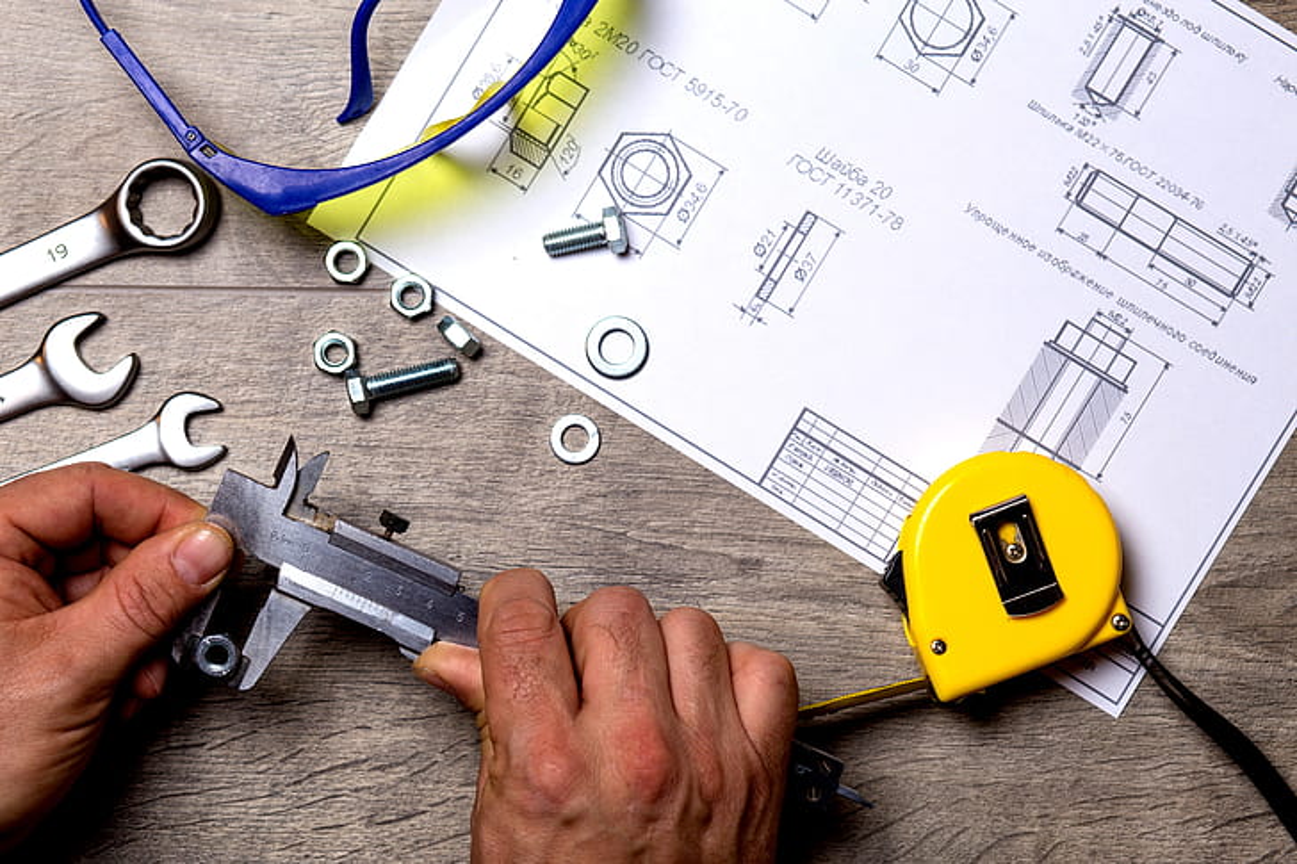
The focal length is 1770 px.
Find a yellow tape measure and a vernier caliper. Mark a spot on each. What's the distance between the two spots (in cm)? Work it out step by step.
Yellow tape measure: at (1002, 574), depth ≈ 50.1 cm
Vernier caliper: at (319, 578), depth ≈ 46.8 cm
Gap across the image ≈ 18.7 cm
Depth gap = 50.1 − 46.8 = 3.3 cm
Straight-line distance = √(gap across the image² + depth gap²) = √(18.7² + 3.3²) = 19.0 cm
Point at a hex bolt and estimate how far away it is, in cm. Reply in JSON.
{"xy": [398, 383], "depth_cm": 51.8}
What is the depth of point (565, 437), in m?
0.526
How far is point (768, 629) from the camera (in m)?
0.521
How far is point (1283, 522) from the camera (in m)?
0.525
